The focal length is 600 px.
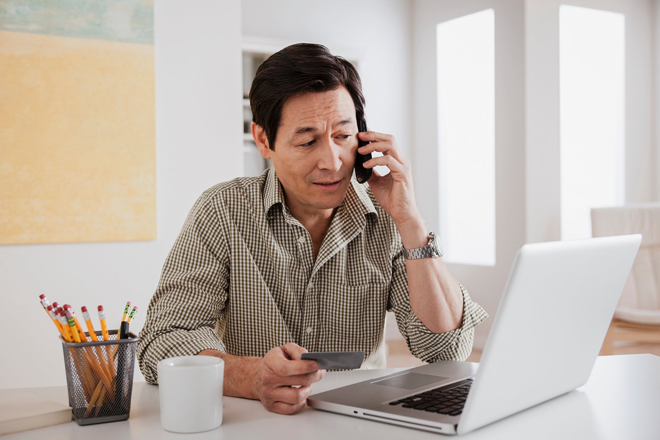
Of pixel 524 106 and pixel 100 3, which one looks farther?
pixel 524 106

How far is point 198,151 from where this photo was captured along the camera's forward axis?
2.79 meters

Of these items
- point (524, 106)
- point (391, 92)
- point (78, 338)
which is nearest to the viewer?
point (78, 338)

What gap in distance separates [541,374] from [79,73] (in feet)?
7.52

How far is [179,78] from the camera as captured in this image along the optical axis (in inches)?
108

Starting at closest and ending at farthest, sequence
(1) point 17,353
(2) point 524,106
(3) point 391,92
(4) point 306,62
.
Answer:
(4) point 306,62 → (1) point 17,353 → (2) point 524,106 → (3) point 391,92

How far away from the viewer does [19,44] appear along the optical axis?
2.42 m

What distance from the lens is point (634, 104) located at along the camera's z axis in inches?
177

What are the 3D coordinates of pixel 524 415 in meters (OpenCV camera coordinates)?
(0.28, 0.28, 0.85)

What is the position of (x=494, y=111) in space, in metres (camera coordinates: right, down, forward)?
(1.19, -0.78, 4.35)

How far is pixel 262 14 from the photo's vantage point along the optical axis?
14.3ft

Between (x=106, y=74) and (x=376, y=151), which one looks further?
(x=106, y=74)

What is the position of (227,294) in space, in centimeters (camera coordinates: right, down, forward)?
(-23, 17, 137)

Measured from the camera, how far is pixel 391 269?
1.43 m

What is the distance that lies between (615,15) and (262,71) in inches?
157

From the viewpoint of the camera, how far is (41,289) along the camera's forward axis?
2.48 m

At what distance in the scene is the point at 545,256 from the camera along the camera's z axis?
2.36 feet

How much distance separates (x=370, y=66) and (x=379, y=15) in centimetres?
43

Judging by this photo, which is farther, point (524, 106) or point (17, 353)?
point (524, 106)

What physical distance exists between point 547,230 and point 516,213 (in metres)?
0.23

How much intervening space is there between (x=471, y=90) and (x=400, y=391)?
3.95m

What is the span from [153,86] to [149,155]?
31 centimetres

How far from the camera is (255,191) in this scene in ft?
4.71
